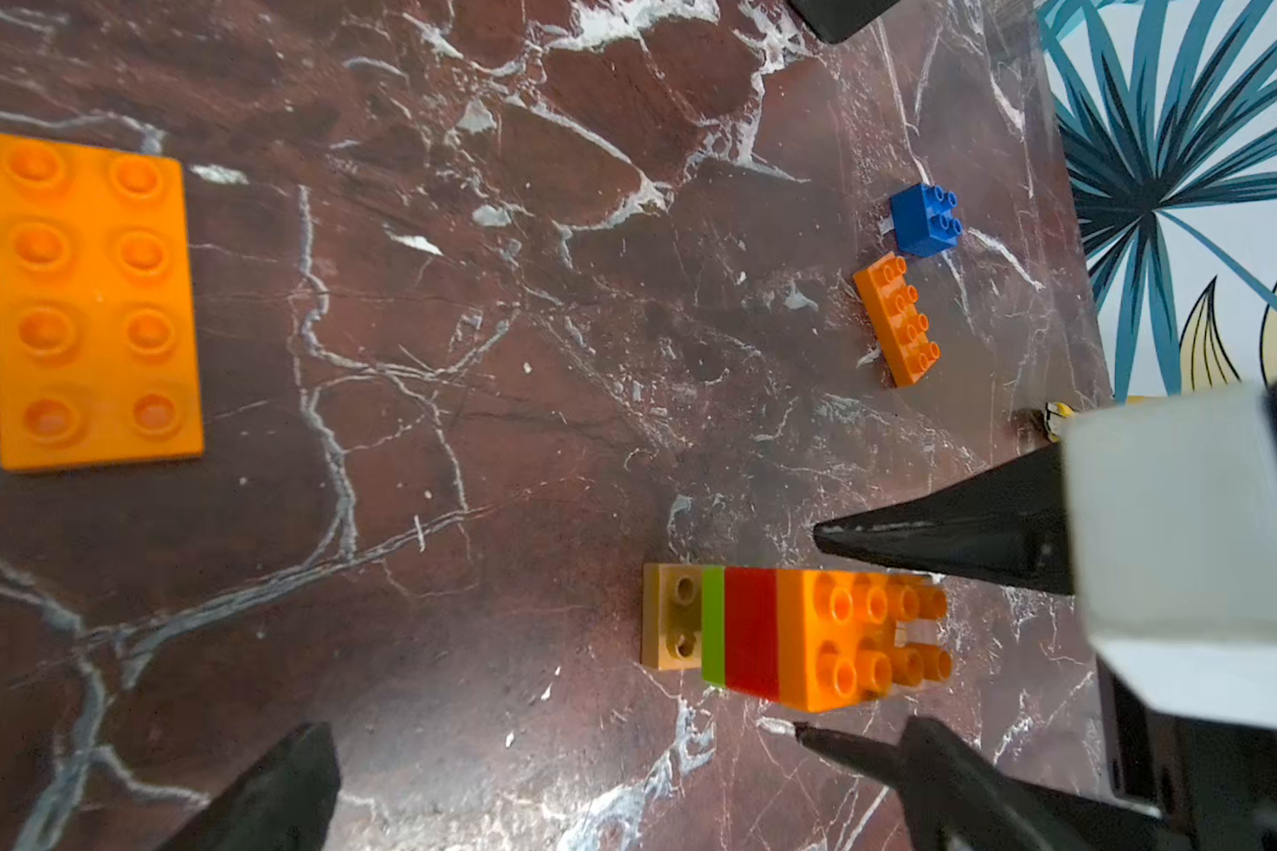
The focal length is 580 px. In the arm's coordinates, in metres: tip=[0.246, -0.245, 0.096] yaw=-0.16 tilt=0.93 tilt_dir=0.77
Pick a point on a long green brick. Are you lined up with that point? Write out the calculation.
Long green brick: at (712, 631)
Spot straight below the gripper: (430, 675)
Error right in the picture ~ 0.074 m
Error up in the picture ~ 0.008 m
Picture right, in the arm's axes = (cos(yaw), sin(yaw)) = (cos(-0.16), sin(-0.16)) = (0.987, -0.159)
Picture up, in the arm's axes = (-sin(yaw), cos(yaw)) = (0.159, 0.987)
Move = error right * picture right + error up * picture up = 0.074 * (0.987, -0.159) + 0.008 * (0.159, 0.987) = (0.074, -0.004) m
Target = tip + move = (0.246, -0.245) + (0.074, -0.004) = (0.320, -0.249) m
Length of the move = sqrt(0.074**2 + (-0.004)**2) = 0.074 m
Lined up (within 0.02 m)? 0.074 >= 0.02, so no
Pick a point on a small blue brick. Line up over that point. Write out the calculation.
Small blue brick: at (920, 209)
Spot straight below the gripper: (430, 675)
Error right in the picture ~ 0.262 m
Error up in the picture ~ 0.211 m
Picture right, in the arm's axes = (cos(yaw), sin(yaw)) = (cos(-0.16), sin(-0.16)) = (0.987, -0.159)
Picture up, in the arm's axes = (-sin(yaw), cos(yaw)) = (0.159, 0.987)
Move = error right * picture right + error up * picture up = 0.262 * (0.987, -0.159) + 0.211 * (0.159, 0.987) = (0.292, 0.167) m
Target = tip + move = (0.246, -0.245) + (0.292, 0.167) = (0.538, -0.078) m
Length of the move = sqrt(0.292**2 + 0.167**2) = 0.336 m
Lined up before moving (within 0.02 m)? 0.336 >= 0.02, so no
